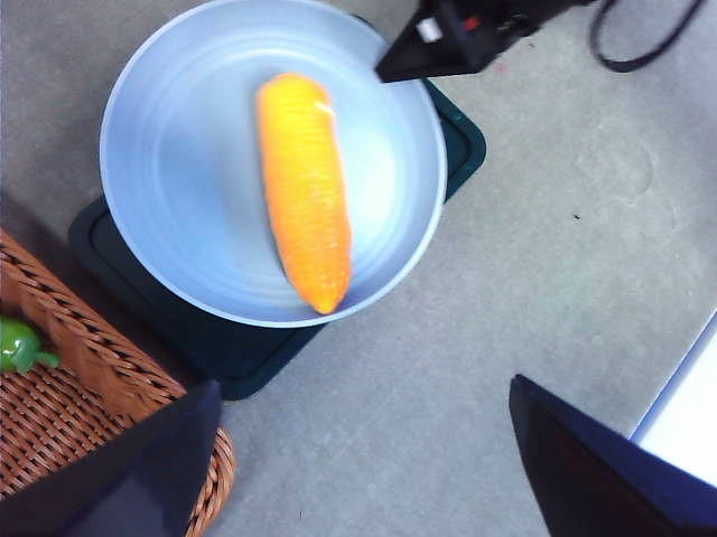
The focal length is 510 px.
(1) Is the wicker basket at [56, 415] left of the robot's gripper in this frame? Yes or no?
Solution: Yes.
(2) To put the orange-yellow corn at [304, 188] where the wicker basket at [56, 415] is, should it go right or left in the photo?
Solution: Left.
(3) Assess: does a 10 centimeters forward motion of the gripper leave the fingertips short of the orange-yellow corn at [304, 188]? Yes or no?
Solution: Yes.
(4) Please say whether the light-blue plate at [169, 157] appears left or right of the wicker basket at [56, 415] in the photo.
Solution: Right.
(5) To land on the orange-yellow corn at [304, 188], should the wicker basket at [56, 415] move up or down on screen?
Solution: Up.
(6) The wicker basket at [56, 415] stays where it is. Does the light-blue plate at [169, 157] need to move up or down in the image to get there?
Solution: Down.
